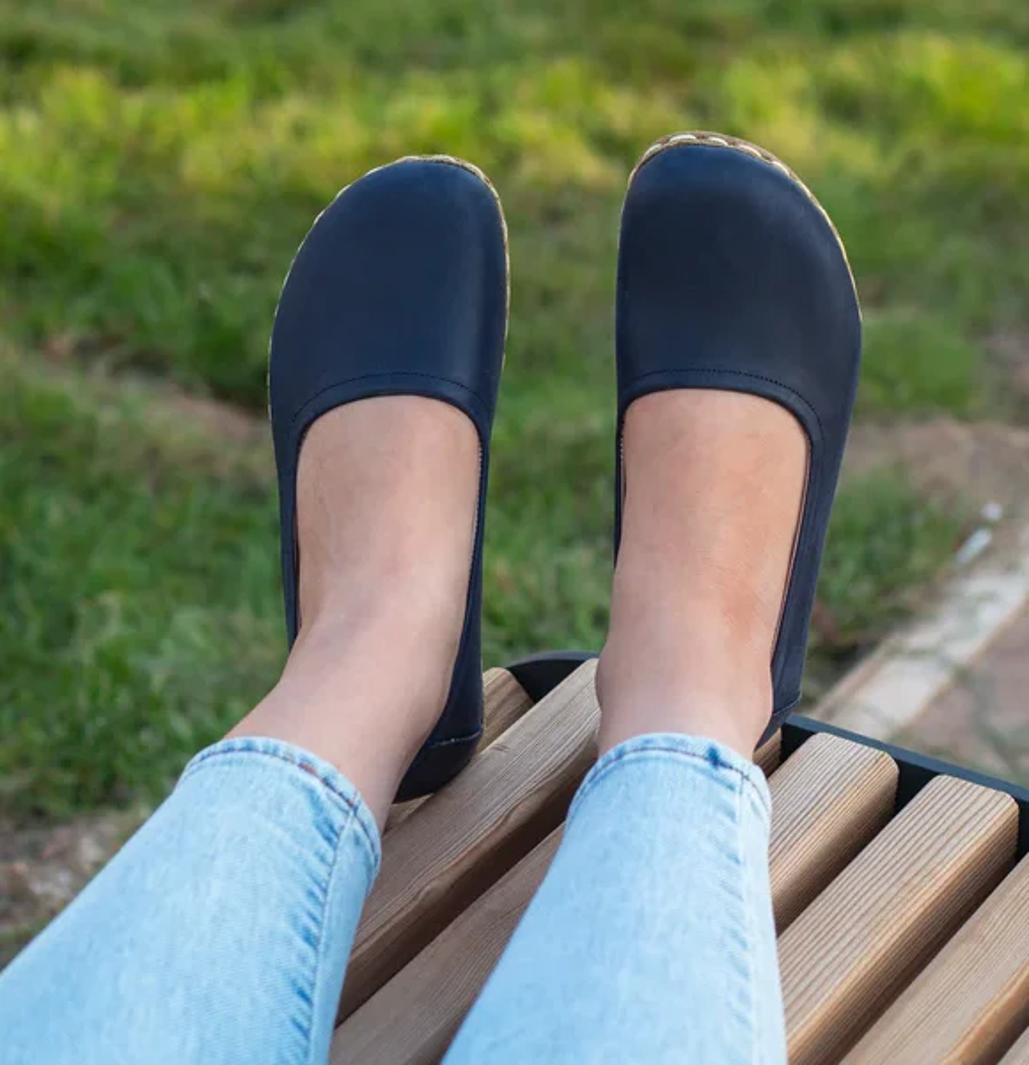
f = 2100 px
The estimated depth of the navy blue ballet flat at pixel (396, 338) from the camera is 75.1 cm.
From the navy blue ballet flat at pixel (396, 338) to the spot at (831, 423) it is 15.7 cm.
Looking at the spot at (788, 856) and the spot at (421, 386), the one further back is the spot at (421, 386).
Looking at the spot at (831, 423) and the spot at (919, 577), the one further back is the spot at (919, 577).
